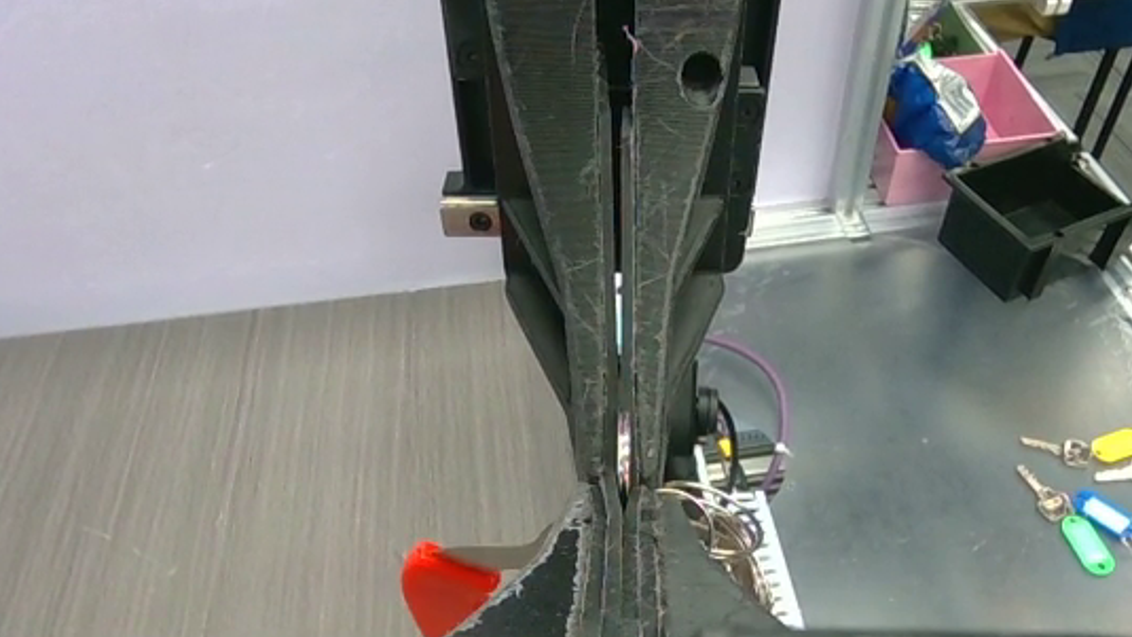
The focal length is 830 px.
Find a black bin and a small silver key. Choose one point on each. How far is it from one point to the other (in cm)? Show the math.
Black bin: pixel (1075, 229), depth: about 72.0 cm
Small silver key: pixel (1075, 451), depth: about 66.3 cm
Gap across the image: about 19.3 cm
Depth gap = 72.0 - 66.3 = 5.7 cm
Distance = sqrt(gap across the image^2 + depth gap^2) = sqrt(19.3^2 + 5.7^2) = 20.1 cm
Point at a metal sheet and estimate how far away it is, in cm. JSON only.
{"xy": [910, 525], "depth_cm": 62.8}
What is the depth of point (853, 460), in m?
0.668
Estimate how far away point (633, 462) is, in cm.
15.0
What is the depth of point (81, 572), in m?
0.621
